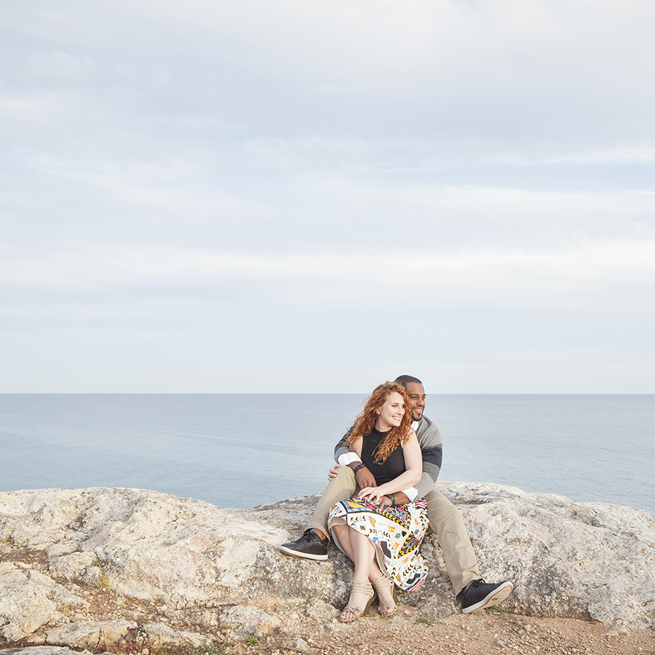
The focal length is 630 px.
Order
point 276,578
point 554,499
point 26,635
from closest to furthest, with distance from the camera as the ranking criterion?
point 26,635 < point 276,578 < point 554,499

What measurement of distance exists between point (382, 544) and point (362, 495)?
0.72 m

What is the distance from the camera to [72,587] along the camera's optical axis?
9029 millimetres

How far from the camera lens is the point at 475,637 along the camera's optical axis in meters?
7.94

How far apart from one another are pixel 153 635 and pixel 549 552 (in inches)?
227

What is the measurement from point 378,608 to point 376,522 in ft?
3.82

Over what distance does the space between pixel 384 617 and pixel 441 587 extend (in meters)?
1.07

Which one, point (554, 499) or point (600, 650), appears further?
point (554, 499)

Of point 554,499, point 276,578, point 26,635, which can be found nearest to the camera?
point 26,635

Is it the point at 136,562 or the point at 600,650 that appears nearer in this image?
the point at 600,650

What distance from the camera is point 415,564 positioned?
9.13 m

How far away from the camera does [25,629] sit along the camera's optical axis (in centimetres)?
733

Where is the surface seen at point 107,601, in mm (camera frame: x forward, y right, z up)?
(8753, -2839, -3650)

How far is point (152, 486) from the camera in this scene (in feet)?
210

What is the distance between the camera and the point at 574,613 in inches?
342

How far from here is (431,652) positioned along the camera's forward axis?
295 inches

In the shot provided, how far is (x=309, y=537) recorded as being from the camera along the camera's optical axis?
9.42 meters

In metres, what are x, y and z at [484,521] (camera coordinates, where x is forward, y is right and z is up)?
(10.13, 2.63, -3.23)

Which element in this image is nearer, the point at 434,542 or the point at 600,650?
the point at 600,650

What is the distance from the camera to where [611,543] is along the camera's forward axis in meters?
9.68

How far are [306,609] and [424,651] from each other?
187cm

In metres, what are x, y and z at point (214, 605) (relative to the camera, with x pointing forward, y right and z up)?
(8.75, -1.46, -3.78)

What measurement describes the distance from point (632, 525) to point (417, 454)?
5290mm
